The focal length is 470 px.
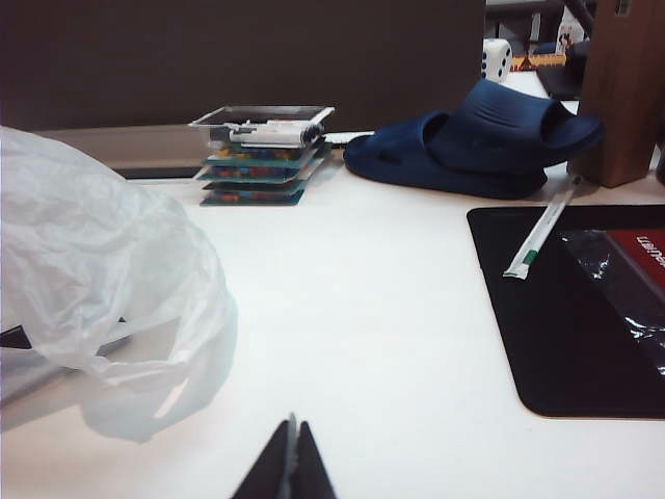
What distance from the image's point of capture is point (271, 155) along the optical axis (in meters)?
0.614

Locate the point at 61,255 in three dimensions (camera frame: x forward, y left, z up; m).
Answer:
(0.291, 0.170, -0.004)

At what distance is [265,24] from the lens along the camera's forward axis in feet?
2.266

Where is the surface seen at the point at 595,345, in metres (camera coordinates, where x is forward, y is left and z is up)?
(0.328, -0.178, -0.067)

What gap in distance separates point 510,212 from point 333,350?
0.275 metres

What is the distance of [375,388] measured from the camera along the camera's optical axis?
0.314m

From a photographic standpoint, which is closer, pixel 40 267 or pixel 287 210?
pixel 40 267

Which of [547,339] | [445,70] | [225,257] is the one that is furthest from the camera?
[445,70]

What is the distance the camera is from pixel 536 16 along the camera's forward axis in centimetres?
343.4

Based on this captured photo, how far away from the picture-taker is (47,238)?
0.295m

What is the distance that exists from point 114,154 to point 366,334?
622mm

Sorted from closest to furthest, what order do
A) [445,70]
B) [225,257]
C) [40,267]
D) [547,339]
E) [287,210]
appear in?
1. [40,267]
2. [547,339]
3. [225,257]
4. [287,210]
5. [445,70]

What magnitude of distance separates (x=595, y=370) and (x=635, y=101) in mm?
350

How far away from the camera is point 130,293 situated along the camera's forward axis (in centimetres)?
29.7

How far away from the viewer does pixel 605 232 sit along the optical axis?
1.500ft

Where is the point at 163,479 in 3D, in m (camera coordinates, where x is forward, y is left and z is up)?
(0.268, 0.099, -0.131)

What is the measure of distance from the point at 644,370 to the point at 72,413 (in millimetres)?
376

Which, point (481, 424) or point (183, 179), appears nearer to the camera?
point (481, 424)

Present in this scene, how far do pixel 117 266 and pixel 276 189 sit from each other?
0.299m

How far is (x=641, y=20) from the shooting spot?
474 mm

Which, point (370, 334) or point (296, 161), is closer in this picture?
point (370, 334)

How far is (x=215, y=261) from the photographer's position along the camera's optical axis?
0.366 metres

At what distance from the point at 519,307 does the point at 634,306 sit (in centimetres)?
8.3
